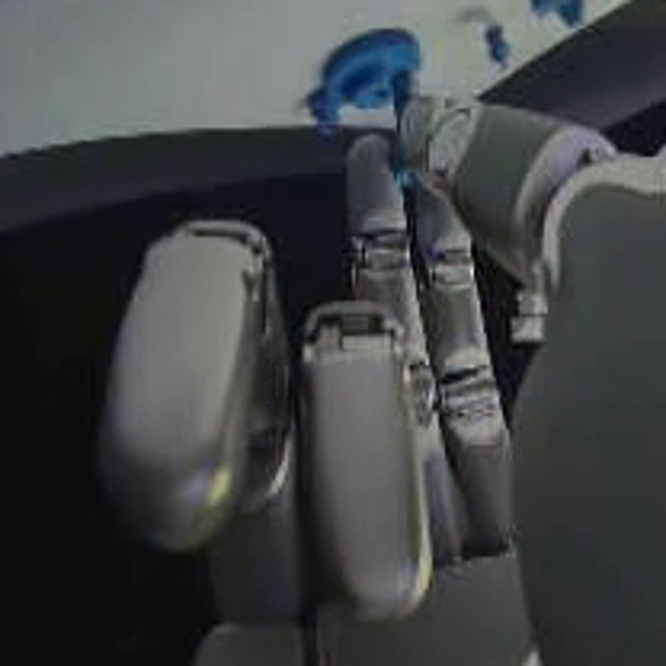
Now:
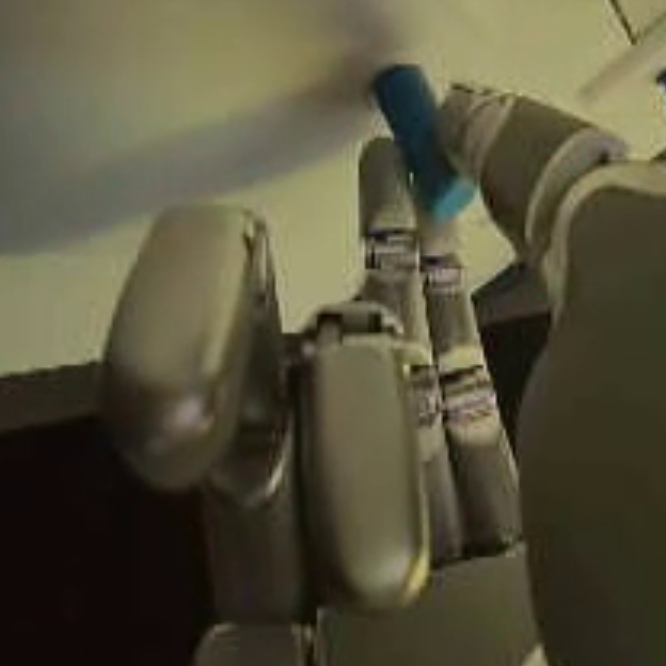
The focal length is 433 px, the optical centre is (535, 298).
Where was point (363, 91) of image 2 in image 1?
out of view
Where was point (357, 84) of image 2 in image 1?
out of view
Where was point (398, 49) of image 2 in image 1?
out of view
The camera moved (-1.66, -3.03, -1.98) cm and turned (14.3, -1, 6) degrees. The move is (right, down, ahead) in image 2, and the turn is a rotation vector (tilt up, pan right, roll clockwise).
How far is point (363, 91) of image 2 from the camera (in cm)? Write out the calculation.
In image 1: out of view, so can't triangulate
Depth ≈ 12.7 cm
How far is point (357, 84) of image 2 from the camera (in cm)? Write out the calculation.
In image 1: out of view, so can't triangulate
Depth ≈ 12.3 cm
